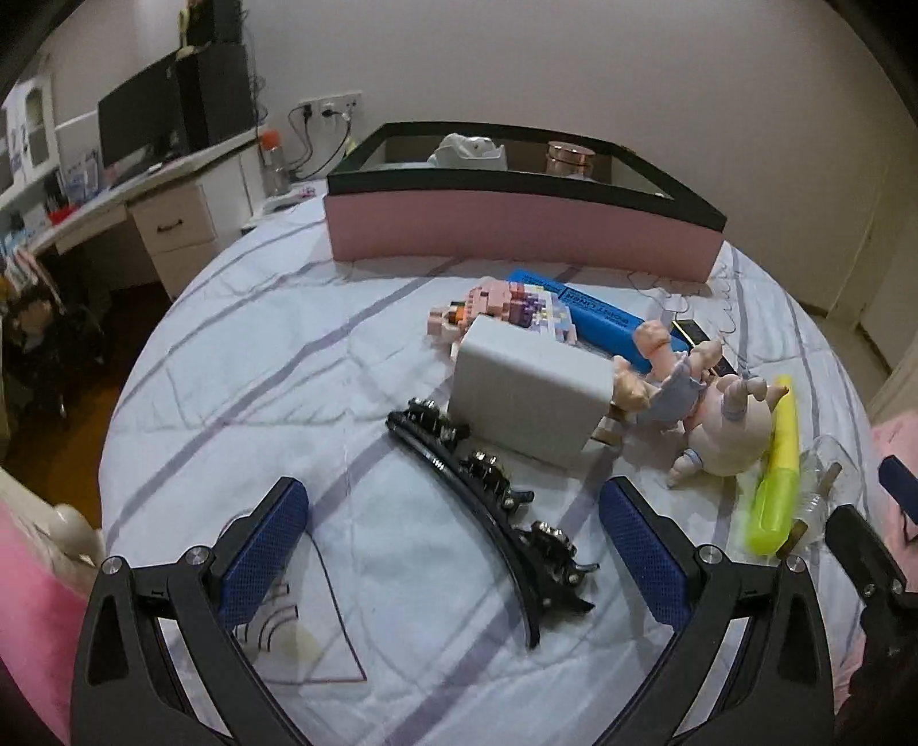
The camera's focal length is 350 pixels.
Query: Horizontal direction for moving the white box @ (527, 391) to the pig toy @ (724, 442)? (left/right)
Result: right
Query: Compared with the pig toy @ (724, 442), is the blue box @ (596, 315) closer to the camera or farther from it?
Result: farther
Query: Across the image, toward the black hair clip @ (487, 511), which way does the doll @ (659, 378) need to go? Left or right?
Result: left
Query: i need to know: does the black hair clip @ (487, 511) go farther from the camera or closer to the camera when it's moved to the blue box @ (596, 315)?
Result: farther
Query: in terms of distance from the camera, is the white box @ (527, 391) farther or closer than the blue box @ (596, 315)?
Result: closer
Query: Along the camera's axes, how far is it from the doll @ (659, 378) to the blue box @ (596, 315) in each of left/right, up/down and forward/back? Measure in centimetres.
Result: 0.6 to the left; 3.0 up; 4.4 forward
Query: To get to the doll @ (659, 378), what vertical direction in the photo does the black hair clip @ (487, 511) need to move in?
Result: up
